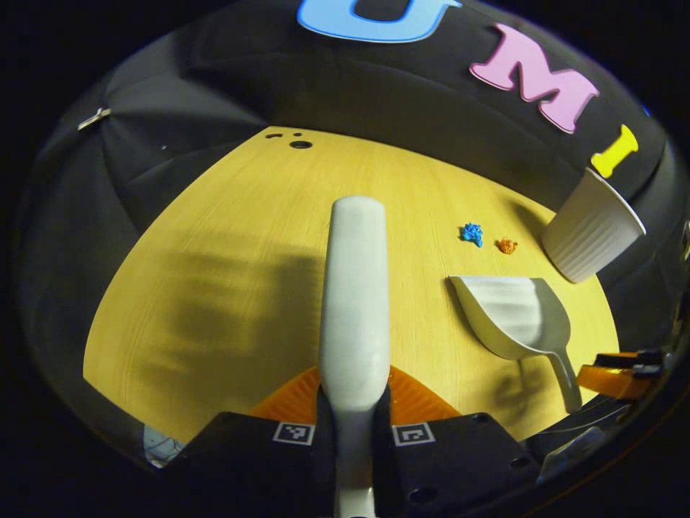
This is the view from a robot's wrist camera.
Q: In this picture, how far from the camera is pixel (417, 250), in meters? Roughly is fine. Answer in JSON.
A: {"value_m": 0.32}
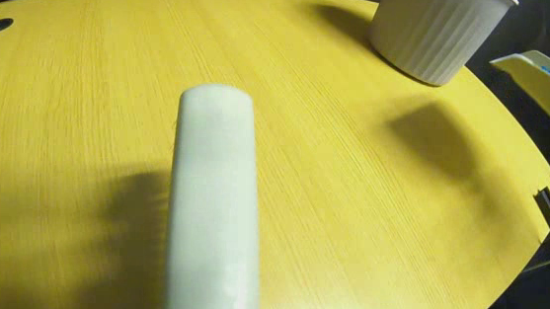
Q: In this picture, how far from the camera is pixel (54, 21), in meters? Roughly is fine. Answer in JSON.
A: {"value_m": 0.33}
